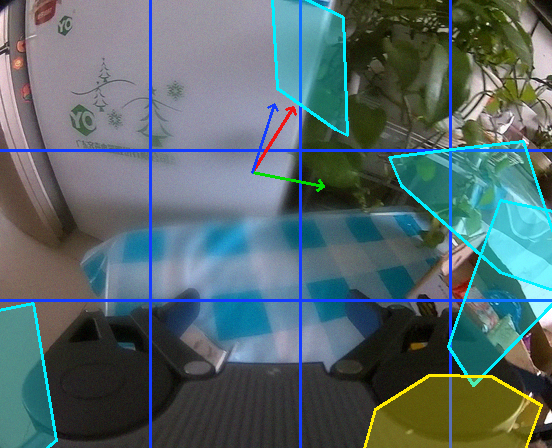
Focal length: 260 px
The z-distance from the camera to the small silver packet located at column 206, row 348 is 20.2cm.
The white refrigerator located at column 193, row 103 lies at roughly 26.6cm from the camera.
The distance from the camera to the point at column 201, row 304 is 26.2cm.
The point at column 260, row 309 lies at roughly 27.0cm from the camera.
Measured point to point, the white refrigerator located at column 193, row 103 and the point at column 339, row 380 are 30.4cm apart.
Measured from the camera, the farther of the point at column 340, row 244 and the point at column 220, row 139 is the point at column 340, row 244.
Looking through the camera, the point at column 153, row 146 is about 32.2cm away.
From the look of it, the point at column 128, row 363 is 5.5cm from the camera.
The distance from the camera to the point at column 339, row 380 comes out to 5.4cm.
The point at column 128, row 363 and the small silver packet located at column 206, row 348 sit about 16.2cm from each other.
